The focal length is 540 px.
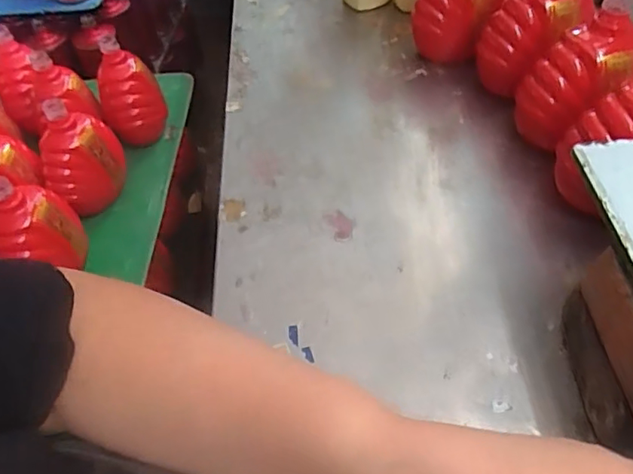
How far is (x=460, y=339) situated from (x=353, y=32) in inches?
20.82

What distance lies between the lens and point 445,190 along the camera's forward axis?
23.02 inches

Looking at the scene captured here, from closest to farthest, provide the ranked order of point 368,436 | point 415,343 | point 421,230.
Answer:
point 368,436, point 415,343, point 421,230

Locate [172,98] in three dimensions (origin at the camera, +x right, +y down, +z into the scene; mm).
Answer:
(-261, -250, 975)

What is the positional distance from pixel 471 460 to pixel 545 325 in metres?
0.30

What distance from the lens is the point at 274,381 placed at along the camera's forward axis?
24.4 cm

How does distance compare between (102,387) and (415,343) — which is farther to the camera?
(415,343)

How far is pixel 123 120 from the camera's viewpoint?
0.83 meters

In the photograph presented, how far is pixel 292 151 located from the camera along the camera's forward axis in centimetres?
62.2

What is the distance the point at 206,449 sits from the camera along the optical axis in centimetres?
26.2

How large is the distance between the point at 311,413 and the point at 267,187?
383 mm

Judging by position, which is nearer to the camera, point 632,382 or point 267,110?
point 632,382

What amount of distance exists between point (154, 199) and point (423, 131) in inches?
16.28

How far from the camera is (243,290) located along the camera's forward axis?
1.630 feet

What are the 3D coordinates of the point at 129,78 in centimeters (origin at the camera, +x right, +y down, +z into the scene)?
(-28.5, -24.2, 82.5)

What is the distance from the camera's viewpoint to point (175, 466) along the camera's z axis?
0.28 m

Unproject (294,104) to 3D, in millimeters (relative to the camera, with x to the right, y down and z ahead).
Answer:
(-29, -171, 699)

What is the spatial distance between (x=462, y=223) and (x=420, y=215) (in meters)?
0.04

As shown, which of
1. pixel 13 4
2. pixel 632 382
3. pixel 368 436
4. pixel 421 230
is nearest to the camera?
pixel 368 436

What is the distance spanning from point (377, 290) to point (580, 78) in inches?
11.57

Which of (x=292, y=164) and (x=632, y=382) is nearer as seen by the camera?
(x=632, y=382)

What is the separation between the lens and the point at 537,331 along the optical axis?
0.47 metres

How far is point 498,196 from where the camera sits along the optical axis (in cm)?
57.0
